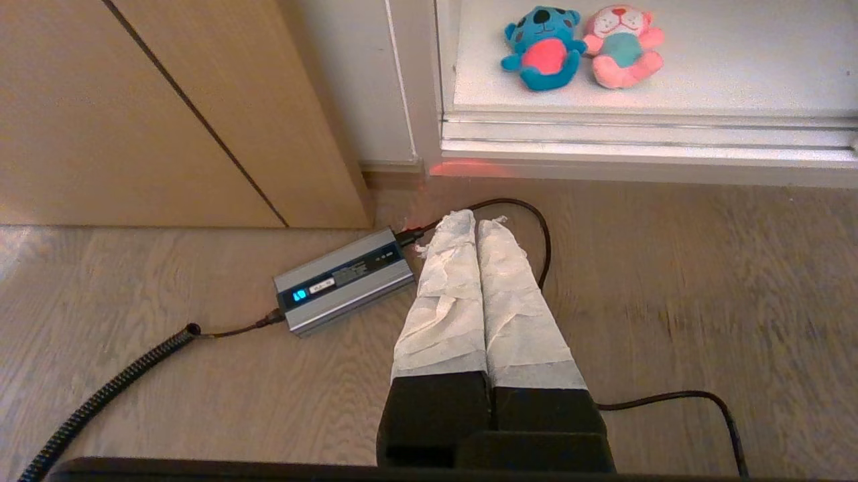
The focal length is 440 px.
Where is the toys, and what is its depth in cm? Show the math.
Position in the image: (545, 48)
Edges: (508, 44), (581, 53)
Size in pixels = √((581 − 508)² + (53 − 44)²) = 74 px
True size ≈ 14.7 cm
Distance from the camera = focal length × true size / size in pixels = 440 × 14.7 / 74 = 87.4 cm
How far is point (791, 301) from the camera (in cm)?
73.0
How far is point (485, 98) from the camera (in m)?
0.85
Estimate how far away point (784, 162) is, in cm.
77.2
